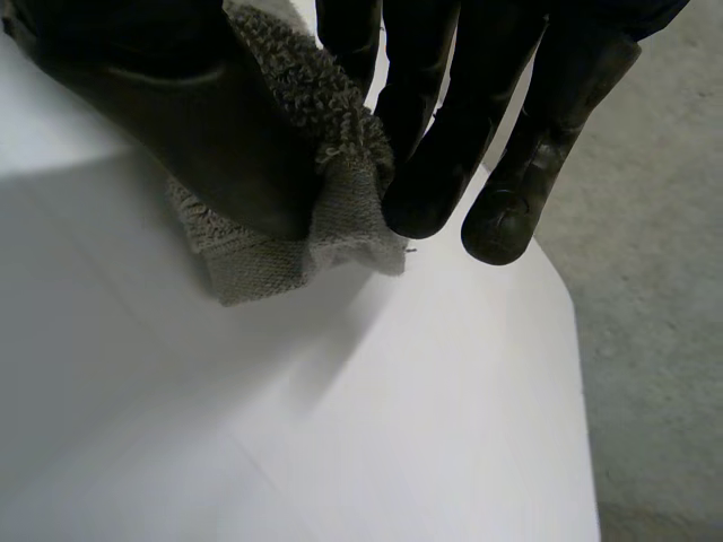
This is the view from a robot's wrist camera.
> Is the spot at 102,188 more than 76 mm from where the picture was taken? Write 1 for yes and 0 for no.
1
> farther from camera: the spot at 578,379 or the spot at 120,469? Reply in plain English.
Looks like the spot at 578,379.
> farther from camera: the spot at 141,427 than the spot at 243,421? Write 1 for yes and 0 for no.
0
